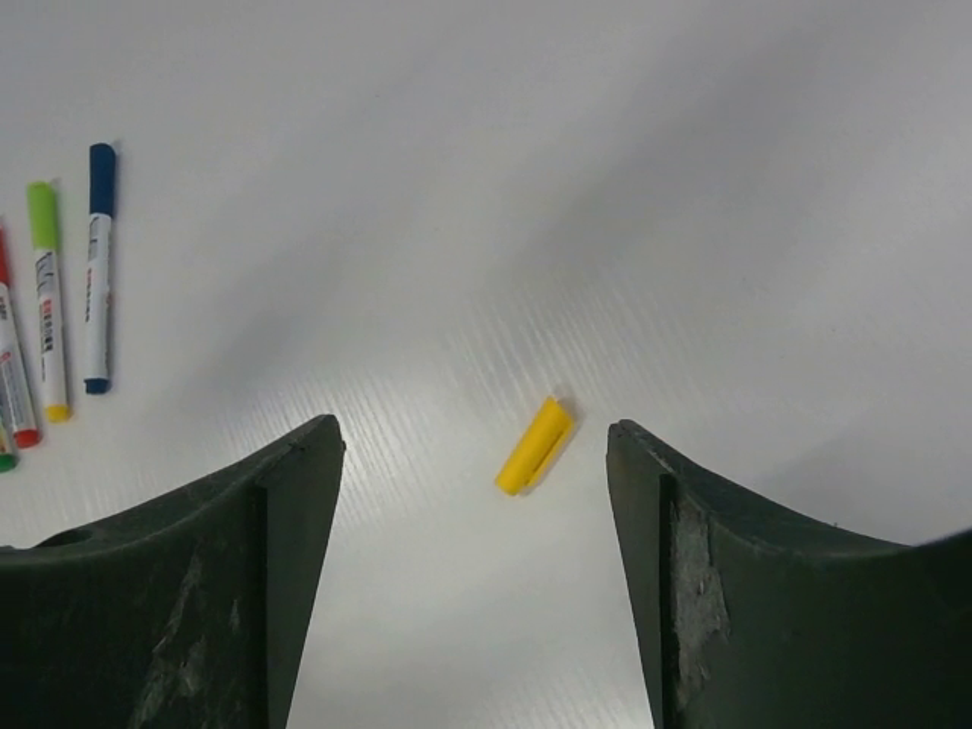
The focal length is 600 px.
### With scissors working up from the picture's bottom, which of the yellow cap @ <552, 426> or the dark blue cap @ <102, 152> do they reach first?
the yellow cap

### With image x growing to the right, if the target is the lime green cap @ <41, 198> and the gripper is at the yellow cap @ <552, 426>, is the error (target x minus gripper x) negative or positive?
negative

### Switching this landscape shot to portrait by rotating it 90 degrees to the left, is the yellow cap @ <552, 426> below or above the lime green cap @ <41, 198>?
above

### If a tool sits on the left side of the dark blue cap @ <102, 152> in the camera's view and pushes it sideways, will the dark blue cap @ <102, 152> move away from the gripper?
no

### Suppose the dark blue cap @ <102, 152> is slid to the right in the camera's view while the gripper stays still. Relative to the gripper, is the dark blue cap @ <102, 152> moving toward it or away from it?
toward it

